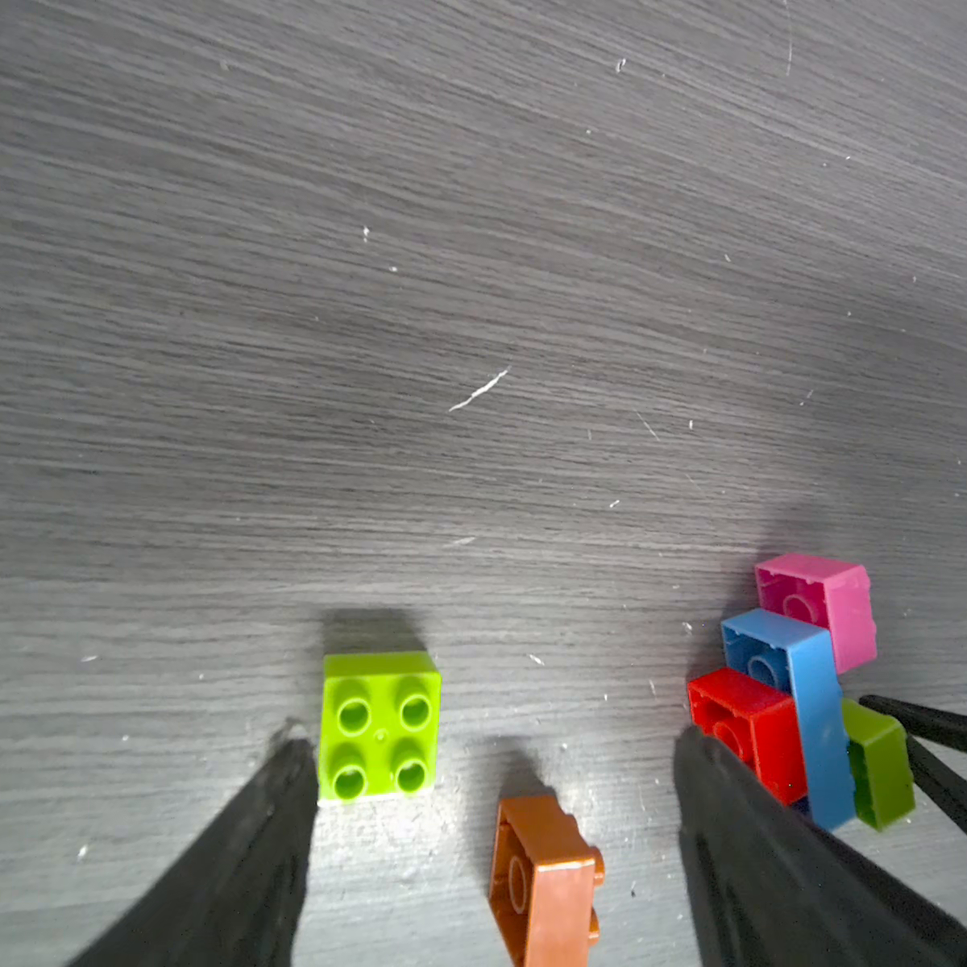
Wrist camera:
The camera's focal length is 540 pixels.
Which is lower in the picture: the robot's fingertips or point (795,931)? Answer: point (795,931)
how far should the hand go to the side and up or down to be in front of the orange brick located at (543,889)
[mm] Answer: right: 15 mm, down: 71 mm
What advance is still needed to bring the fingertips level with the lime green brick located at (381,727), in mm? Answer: around 35 mm
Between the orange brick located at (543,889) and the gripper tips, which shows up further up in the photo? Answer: the gripper tips
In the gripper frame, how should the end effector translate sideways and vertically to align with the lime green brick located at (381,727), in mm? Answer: left: 27 mm, down: 31 mm
